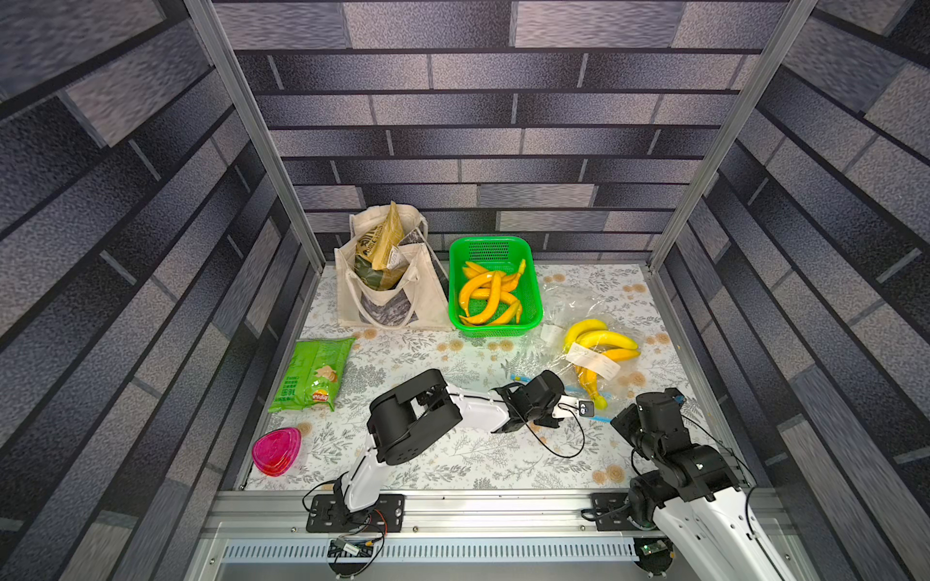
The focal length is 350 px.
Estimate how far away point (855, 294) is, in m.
0.612
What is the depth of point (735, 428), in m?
0.904
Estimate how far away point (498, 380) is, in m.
0.956
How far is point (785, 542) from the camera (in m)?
0.723
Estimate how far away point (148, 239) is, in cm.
60.1
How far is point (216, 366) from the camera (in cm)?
77.1
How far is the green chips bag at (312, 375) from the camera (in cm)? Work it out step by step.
Edge pixels: (286, 367), (339, 383)
Real span ≈ 14.5 cm
Span in pixels = √((339 − 286)² + (383 − 367)²) = 55 px
Distance = focal length × real span / span in pixels = 350 × 14.5 / 55 = 92.3 cm
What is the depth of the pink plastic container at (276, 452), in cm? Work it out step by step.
Edge pixels: (276, 428), (276, 476)
Real span ≈ 9.5 cm
Span in pixels = 476 − 428 = 48 px
Distance = focal length × real span / span in pixels = 350 × 9.5 / 48 = 69.3 cm
